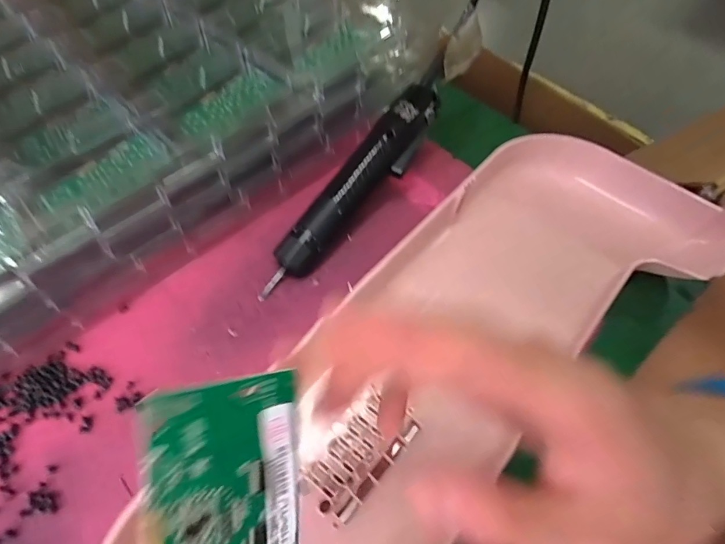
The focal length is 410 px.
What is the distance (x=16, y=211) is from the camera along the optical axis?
0.277 metres

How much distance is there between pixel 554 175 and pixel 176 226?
0.333 m

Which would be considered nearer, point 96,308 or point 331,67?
point 96,308

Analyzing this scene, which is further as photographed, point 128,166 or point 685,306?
point 685,306

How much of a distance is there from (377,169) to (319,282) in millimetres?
106

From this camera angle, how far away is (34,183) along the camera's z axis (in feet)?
0.953

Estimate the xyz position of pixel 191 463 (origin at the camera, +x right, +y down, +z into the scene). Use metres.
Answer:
(-0.049, 0.055, 0.114)

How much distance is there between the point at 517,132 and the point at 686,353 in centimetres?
27.2

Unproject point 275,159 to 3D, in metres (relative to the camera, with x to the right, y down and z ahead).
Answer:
(-0.076, -0.096, 0.348)

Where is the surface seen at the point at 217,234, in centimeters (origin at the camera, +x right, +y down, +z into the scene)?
(-12.2, -3.1, 33.6)

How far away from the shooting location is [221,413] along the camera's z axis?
0.391 feet

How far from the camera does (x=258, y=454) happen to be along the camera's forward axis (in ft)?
0.418

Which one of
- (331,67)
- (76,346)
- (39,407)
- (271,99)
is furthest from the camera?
(331,67)

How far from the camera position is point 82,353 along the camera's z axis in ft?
0.942

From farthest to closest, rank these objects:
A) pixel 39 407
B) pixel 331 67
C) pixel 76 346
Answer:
pixel 331 67, pixel 76 346, pixel 39 407

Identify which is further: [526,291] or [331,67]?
[331,67]

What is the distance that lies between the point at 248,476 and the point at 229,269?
0.228 meters

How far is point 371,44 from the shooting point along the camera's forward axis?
398mm

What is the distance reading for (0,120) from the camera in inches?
12.79

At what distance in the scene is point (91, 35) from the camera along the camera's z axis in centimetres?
38.5

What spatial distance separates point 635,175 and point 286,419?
1.228ft

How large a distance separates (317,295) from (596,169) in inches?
10.73

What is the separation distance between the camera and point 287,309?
323mm
